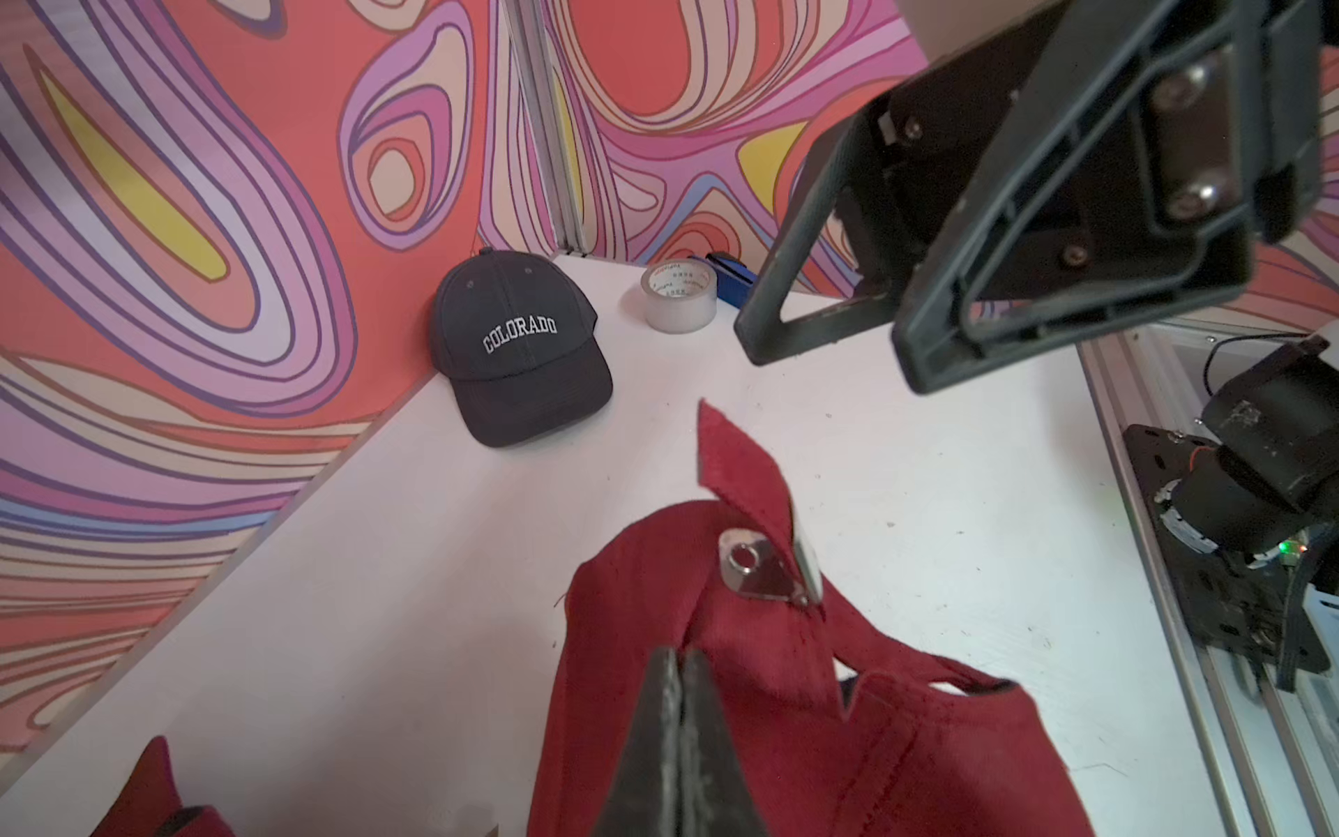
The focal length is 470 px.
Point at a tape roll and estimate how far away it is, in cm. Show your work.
Location: (676, 286)
Edges: (645, 296), (716, 296)
Size in pixels = 716 - 645 = 71 px
Actual size ≈ 8.9 cm
Depth = focal length · actual size / size in pixels = 470 · 8.9 / 71 = 58.9 cm
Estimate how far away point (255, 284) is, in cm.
41.7
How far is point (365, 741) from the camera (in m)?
0.31
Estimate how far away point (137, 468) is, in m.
0.37
